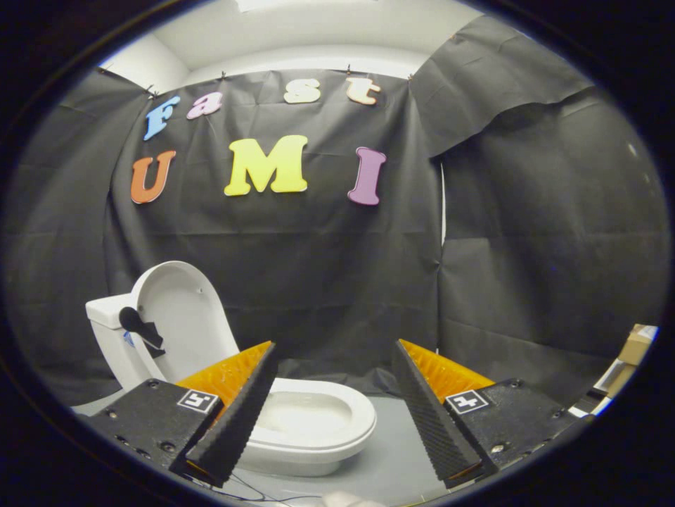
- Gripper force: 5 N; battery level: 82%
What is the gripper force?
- It is 5 N.
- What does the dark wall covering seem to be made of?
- It seems to be made of black fabric or a similar sheet material.
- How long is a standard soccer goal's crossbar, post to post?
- A standard soccer goal is 7.32 metres wide between the posts.
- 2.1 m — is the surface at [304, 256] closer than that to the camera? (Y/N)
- Y
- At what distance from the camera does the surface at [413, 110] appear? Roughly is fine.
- Roughly 0.96 m
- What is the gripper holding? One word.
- Nothing
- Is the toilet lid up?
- Yes, it's up.
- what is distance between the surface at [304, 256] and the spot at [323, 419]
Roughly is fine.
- Roughly 0.78 m
